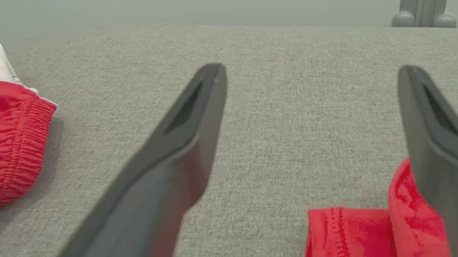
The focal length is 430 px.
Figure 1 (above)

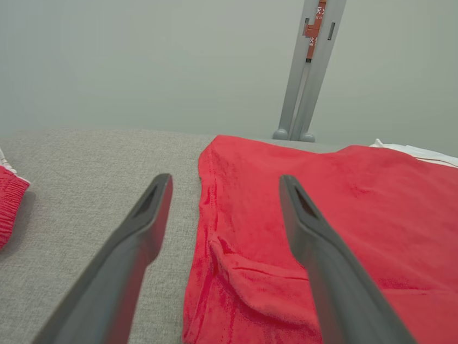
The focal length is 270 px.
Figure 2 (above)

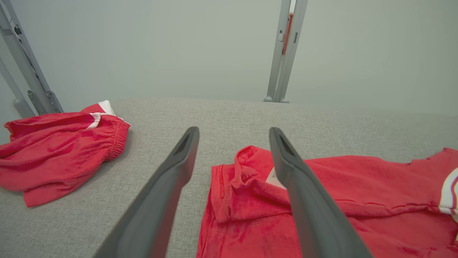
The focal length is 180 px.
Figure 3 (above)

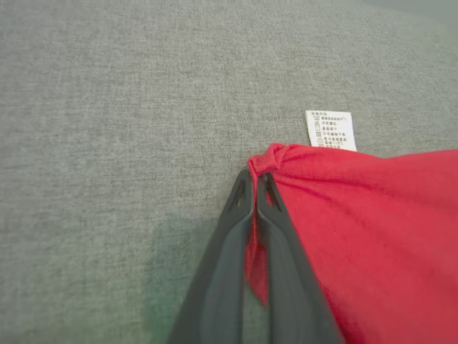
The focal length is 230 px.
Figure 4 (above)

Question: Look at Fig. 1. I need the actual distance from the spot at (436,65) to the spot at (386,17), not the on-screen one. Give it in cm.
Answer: 41.7

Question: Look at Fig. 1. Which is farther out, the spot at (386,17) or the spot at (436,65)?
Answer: spot at (386,17)

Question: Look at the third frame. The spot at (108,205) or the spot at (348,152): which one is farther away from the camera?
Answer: spot at (348,152)

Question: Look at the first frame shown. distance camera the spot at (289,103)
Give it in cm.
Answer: 30.5

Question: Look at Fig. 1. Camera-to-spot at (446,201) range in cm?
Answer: 7.7

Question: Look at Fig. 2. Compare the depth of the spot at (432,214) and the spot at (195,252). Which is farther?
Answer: spot at (432,214)

